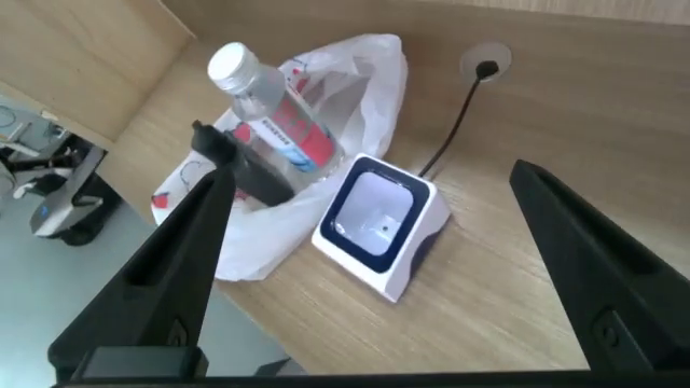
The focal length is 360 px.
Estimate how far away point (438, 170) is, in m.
0.38
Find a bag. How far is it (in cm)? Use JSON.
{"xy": [348, 75], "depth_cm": 45.3}
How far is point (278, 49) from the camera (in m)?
0.59
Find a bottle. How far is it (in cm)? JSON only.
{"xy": [270, 106], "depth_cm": 31.7}
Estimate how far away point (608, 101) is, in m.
0.34
